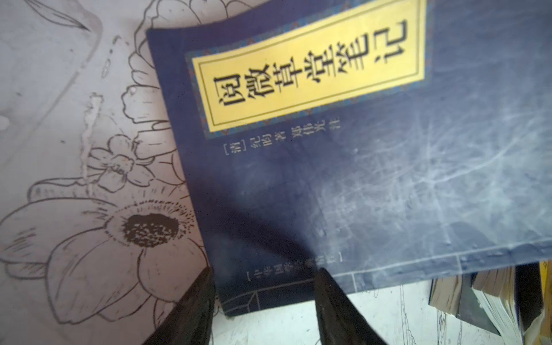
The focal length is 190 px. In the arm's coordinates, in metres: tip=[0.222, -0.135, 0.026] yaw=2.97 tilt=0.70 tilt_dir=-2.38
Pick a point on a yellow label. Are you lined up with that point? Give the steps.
Yellow label: pixel (355, 54)
Going straight down, the gripper lands at: (259, 276)
Offset right in the picture ≈ 0.020 m
Offset up in the picture ≈ 0.090 m
Picture right, in the arm's axes = (cos(yaw), sin(yaw)) = (cos(2.97), sin(2.97)) = (-0.985, 0.171)
Picture up, in the arm's axes = (-sin(yaw), cos(yaw)) = (-0.171, -0.985)
Move = offset right × picture right + offset up × picture up = 0.020 × (-0.985, 0.171) + 0.090 × (-0.171, -0.985) = (-0.035, -0.085) m
Target = tip + move = (0.222, -0.135) + (-0.035, -0.085) = (0.187, -0.220) m
Length of the move = √((-0.035)² + (-0.085)²) = 0.092 m
Lined up (within 0.02 m)? 0.092 ≥ 0.02, so no
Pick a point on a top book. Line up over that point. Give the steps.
Top book: pixel (361, 120)
Going straight down, the gripper lands at: (259, 276)
Offset right in the picture ≈ 0.027 m
Offset up in the picture ≈ 0.068 m
Picture right, in the arm's axes = (cos(yaw), sin(yaw)) = (cos(2.97), sin(2.97)) = (-0.985, 0.171)
Picture up, in the arm's axes = (-sin(yaw), cos(yaw)) = (-0.171, -0.985)
Move = offset right × picture right + offset up × picture up = 0.027 × (-0.985, 0.171) + 0.068 × (-0.171, -0.985) = (-0.038, -0.062) m
Target = tip + move = (0.222, -0.135) + (-0.038, -0.062) = (0.184, -0.197) m
Length of the move = √((-0.038)² + (-0.062)²) = 0.073 m
Lined up before moving (within 0.02 m)? 0.073 ≥ 0.02, so no
